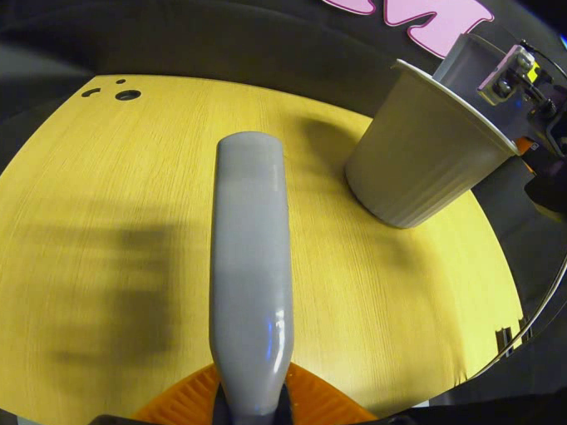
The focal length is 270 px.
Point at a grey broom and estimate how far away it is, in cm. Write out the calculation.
Position in the image: (251, 263)
Edge pixels: (210, 334), (293, 334)
Apparent size = 293 − 210 = 83 px
Actual size ≈ 3.3 cm
Distance = focal length × actual size / apparent size = 270 × 3.3 / 83 = 10.7 cm
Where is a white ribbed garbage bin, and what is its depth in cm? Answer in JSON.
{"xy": [421, 163], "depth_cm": 27.5}
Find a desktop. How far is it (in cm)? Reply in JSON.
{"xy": [97, 213], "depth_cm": 27.6}
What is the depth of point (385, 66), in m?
0.417
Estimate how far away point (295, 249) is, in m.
0.318
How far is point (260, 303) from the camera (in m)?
0.102
